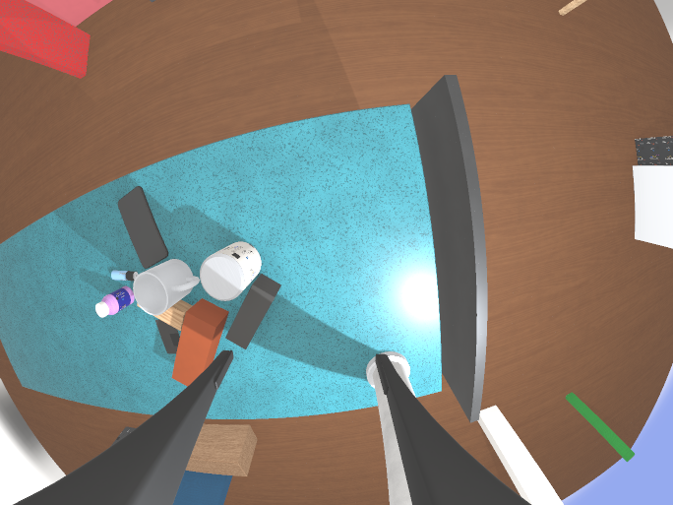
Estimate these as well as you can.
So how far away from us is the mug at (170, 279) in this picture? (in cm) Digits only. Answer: 42.9
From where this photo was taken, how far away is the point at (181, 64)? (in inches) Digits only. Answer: 40.5
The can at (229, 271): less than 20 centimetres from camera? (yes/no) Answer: No.
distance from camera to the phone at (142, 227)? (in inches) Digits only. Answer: 18.7
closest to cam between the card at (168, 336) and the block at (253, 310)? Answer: block
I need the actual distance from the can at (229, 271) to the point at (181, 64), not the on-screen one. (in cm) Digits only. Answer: 129.3
